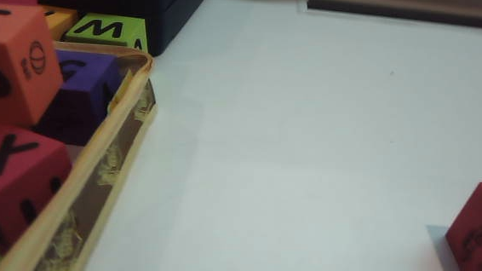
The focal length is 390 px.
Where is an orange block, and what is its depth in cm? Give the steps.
Position in the image: (21, 79)
Opposite edges: (21, 6), (21, 125)
Size in pixels = 125 - 6 = 119 px
Real size: about 7.0 cm
Depth = focal length * real size / size in pixels = 390 * 7.0 / 119 = 22.9 cm
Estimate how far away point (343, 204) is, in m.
0.279
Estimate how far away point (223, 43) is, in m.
0.456
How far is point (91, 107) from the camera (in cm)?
28.0
